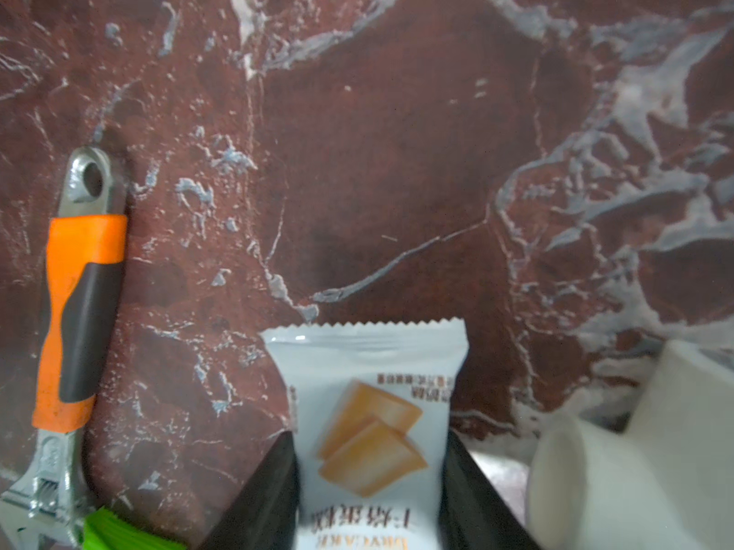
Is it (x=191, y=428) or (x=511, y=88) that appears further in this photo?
(x=191, y=428)

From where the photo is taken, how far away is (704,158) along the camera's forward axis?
74 mm

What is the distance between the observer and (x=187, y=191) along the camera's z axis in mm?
113

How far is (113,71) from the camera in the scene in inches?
4.48

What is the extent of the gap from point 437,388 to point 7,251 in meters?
0.203

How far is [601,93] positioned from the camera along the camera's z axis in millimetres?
77

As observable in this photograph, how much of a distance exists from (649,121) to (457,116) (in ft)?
0.150

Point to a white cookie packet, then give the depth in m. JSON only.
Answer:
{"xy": [371, 371], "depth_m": 0.080}

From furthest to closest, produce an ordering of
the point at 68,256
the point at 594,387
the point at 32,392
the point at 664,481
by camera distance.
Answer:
the point at 32,392
the point at 68,256
the point at 594,387
the point at 664,481

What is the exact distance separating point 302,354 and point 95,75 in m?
0.130

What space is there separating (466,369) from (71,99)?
6.95 inches

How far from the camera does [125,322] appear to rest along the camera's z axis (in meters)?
0.132

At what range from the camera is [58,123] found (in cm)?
12.5

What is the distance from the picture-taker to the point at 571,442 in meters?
0.073

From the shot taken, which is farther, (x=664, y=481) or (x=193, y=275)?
(x=193, y=275)

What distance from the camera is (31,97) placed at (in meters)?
0.127

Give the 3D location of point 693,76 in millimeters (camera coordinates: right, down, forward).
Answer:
(76, -43, 72)

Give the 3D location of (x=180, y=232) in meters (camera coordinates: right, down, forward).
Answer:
(-0.071, -0.015, 0.117)
